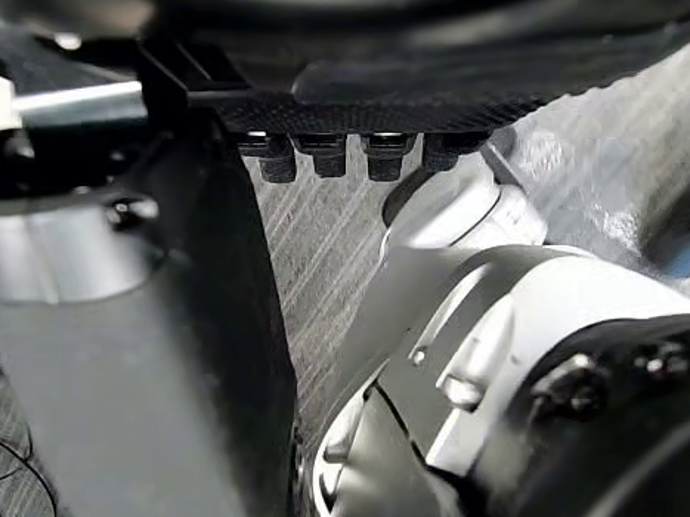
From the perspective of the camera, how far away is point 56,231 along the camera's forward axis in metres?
0.041

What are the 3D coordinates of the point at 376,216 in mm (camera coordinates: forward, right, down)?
(623, 42, -58)

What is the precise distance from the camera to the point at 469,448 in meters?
0.119

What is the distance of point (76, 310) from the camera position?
44mm

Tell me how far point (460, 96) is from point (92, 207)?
0.157 feet

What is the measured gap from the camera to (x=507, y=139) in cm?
57.4

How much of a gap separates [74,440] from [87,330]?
0.050 ft

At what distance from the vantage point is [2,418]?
795mm

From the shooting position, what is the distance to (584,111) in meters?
0.551

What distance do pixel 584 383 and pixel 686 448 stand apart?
25mm

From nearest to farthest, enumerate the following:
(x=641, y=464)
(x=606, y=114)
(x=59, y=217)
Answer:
(x=59, y=217), (x=641, y=464), (x=606, y=114)

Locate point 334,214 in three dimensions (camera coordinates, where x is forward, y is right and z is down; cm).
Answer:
(63.0, -1.6, -6.1)

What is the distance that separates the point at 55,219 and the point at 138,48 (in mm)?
21

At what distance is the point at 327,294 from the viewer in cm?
66.3

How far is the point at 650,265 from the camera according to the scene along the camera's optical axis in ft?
1.933

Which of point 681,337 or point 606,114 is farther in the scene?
point 606,114

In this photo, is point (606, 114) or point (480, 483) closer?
point (480, 483)

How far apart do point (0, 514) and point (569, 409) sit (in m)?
1.135

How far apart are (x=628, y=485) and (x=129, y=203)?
0.302ft

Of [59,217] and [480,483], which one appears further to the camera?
[480,483]

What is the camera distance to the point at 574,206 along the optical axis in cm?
58.3

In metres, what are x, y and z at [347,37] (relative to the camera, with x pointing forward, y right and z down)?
(0.049, 0.000, -0.024)

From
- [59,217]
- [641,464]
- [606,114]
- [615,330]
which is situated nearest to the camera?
[59,217]
